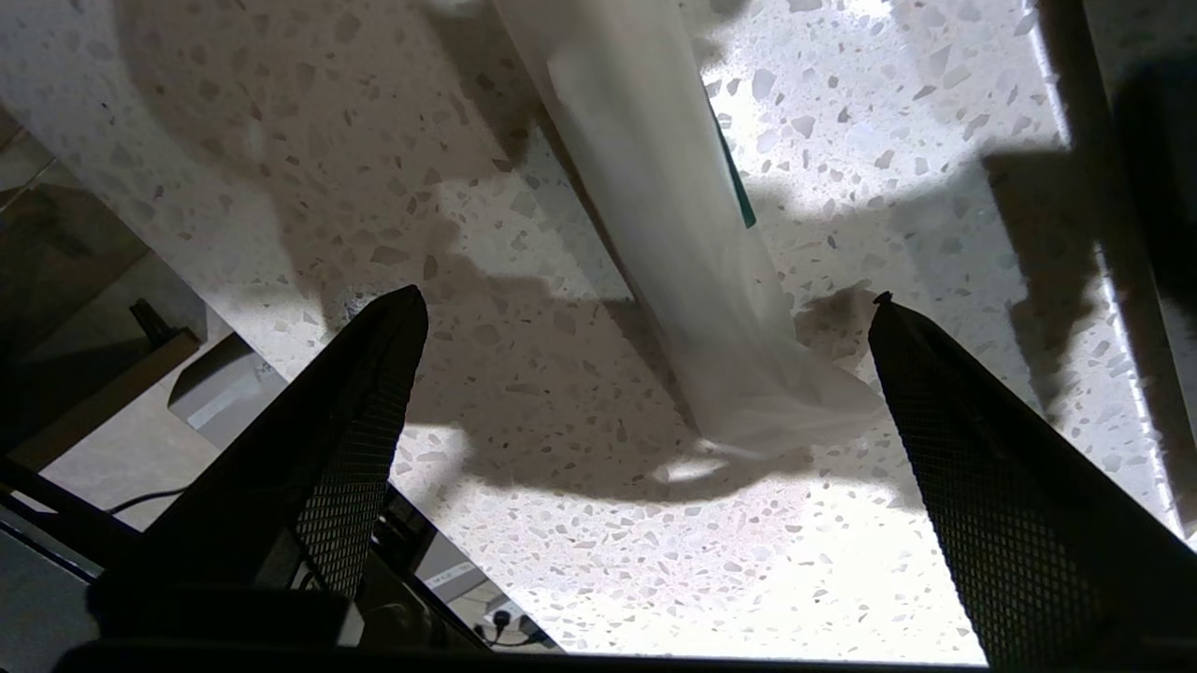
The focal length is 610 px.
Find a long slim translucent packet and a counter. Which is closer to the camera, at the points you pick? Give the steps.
Long slim translucent packet: pixel (673, 243), depth ≈ 11.9 cm
Counter: pixel (523, 562), depth ≈ 17.3 cm
Compare the depths: 11.9 < 17.3
Closer: long slim translucent packet
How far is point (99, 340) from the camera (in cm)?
111.7
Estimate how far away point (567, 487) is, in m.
0.159
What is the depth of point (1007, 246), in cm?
12.6
